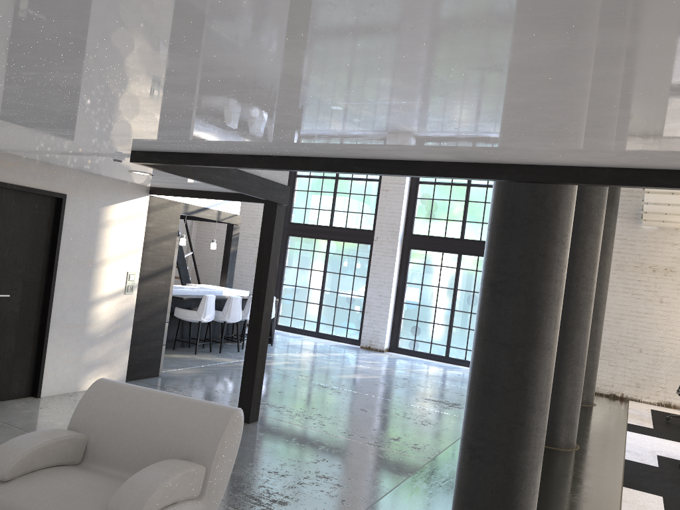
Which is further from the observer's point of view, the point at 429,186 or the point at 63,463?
the point at 429,186

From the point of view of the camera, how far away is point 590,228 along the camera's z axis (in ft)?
20.9

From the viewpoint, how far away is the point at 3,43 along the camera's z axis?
205cm

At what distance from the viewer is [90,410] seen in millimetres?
3462

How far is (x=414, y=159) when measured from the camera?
316cm

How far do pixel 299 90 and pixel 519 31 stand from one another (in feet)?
3.09

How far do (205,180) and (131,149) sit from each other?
0.81 m

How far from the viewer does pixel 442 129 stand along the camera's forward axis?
246 centimetres

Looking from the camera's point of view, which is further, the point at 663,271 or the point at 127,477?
the point at 663,271

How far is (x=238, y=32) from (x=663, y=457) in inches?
270

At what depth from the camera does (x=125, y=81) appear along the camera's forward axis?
234cm

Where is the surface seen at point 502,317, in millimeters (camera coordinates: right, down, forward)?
(1011, 334, 3667)

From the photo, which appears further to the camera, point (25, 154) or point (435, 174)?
point (25, 154)

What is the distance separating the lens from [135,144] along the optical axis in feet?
12.7

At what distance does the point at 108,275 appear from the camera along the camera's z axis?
638cm

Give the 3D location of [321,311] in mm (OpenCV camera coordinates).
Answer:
(-410, 1070, 13216)

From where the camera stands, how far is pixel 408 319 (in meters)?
12.3

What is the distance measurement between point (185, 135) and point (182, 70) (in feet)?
4.22

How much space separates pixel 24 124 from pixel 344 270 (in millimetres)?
9648

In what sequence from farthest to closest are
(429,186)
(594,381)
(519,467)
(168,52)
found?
(429,186)
(594,381)
(519,467)
(168,52)

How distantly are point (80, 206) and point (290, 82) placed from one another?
4.60m

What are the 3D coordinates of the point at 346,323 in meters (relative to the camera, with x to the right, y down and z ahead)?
(0.14, 1.31, 12.93)

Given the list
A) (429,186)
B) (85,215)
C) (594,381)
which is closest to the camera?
(85,215)
